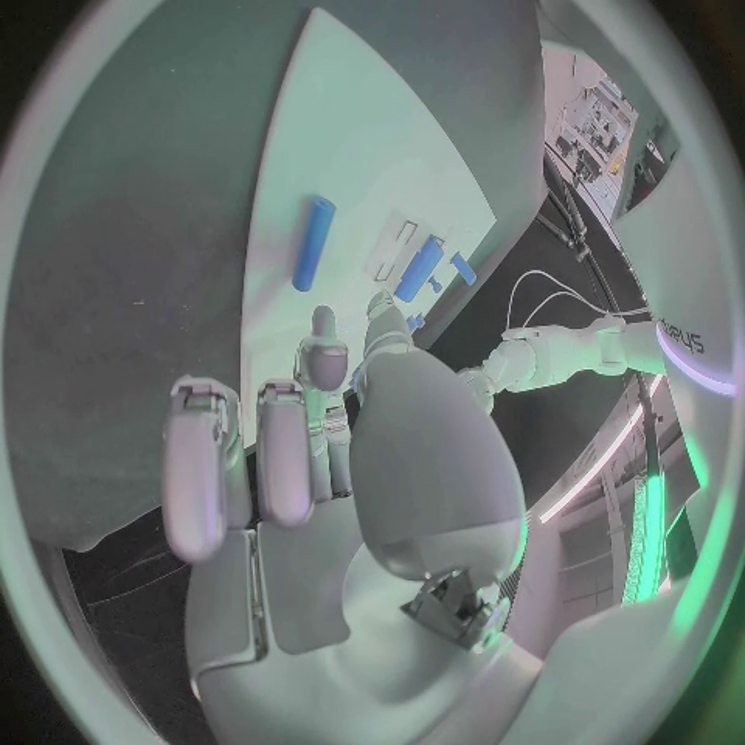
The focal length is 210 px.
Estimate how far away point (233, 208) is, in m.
0.081
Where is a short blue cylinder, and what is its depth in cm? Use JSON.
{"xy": [322, 210], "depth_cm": 9.9}
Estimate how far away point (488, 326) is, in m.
0.670
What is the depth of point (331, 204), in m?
0.104
